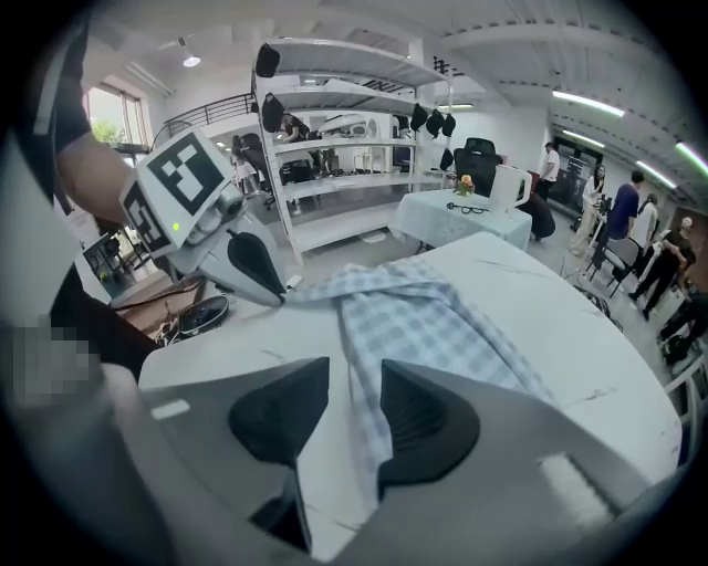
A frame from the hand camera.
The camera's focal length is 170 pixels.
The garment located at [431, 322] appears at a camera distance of 17 centimetres.
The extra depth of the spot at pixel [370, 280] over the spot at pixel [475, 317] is 5 centimetres.
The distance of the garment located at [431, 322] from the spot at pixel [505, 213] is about 93 centimetres.
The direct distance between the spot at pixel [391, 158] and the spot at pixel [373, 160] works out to 46 centimetres.
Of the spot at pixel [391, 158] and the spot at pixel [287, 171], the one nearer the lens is the spot at pixel [287, 171].
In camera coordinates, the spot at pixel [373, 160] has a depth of 381 centimetres.
